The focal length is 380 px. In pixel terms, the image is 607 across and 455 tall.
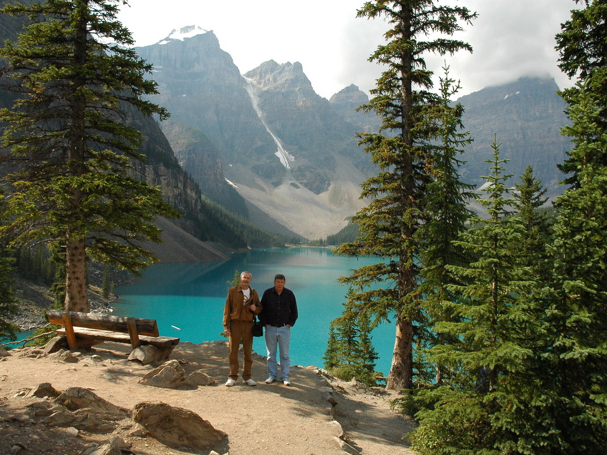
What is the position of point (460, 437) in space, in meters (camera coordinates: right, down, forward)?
(2.83, 3.80, 6.98)

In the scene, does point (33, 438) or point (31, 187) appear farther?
point (31, 187)

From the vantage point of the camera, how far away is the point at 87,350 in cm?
1001

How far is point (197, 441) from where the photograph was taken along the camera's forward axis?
18.3ft

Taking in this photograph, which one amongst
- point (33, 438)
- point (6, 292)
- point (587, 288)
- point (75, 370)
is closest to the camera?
point (33, 438)

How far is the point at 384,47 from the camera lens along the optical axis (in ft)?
42.8

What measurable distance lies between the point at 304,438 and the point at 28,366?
613cm

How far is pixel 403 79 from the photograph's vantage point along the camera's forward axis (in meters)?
13.5

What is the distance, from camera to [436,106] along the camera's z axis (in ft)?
39.2

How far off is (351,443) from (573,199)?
613 cm

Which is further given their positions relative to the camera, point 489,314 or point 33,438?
point 489,314

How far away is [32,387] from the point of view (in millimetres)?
6523

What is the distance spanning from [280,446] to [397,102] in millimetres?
11587

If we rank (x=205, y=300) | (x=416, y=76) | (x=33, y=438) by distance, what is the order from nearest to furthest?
(x=33, y=438) → (x=416, y=76) → (x=205, y=300)

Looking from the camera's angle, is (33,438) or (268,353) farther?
(268,353)

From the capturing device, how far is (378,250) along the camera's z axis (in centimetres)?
1295

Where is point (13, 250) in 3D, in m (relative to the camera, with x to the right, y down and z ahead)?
(-9.25, 0.74, 12.05)

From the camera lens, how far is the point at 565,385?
6681mm

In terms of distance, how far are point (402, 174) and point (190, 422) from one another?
9.99 meters

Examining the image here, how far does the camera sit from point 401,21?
1358 centimetres

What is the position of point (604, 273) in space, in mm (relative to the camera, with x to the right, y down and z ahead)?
(5147, 787, 6668)

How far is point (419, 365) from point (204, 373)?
35.3 feet

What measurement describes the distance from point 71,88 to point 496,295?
1321 cm
